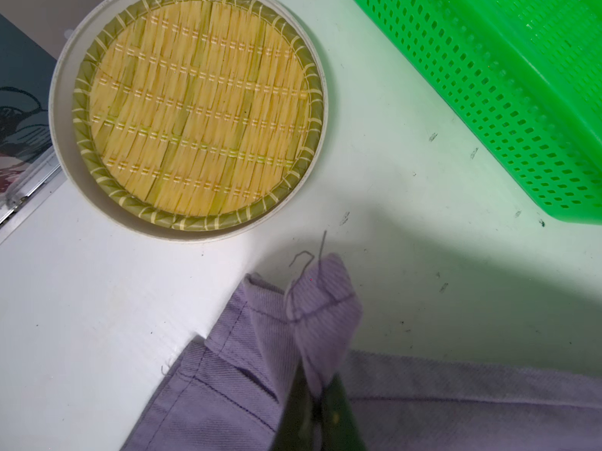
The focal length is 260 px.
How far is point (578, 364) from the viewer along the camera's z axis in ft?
0.68

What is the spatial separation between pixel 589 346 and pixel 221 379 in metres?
0.30

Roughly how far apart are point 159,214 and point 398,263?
0.18m

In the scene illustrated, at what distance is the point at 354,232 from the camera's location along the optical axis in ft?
0.70

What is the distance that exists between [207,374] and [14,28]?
0.27 metres

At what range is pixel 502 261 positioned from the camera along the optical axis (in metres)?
0.21

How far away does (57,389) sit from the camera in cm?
19.7

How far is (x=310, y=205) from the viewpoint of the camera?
0.702 feet

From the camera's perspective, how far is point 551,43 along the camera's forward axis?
230 mm

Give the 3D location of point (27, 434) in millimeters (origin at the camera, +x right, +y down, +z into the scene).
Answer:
(-192, 138, 194)

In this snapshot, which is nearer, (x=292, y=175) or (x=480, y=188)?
(x=292, y=175)

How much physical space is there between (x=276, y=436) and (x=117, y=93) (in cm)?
23.6

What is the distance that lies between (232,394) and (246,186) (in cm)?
14.5

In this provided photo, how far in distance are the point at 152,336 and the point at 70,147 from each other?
0.456 feet

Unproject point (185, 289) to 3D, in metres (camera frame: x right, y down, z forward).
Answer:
(-0.089, 0.046, 0.206)

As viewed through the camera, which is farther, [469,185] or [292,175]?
[469,185]

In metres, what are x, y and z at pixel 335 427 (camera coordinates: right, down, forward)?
(0.009, 0.046, 0.063)

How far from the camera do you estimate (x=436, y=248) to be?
213 millimetres

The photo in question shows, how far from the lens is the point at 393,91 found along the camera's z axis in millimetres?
226

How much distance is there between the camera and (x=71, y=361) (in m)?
0.20

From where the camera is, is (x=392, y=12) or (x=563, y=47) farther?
(x=563, y=47)
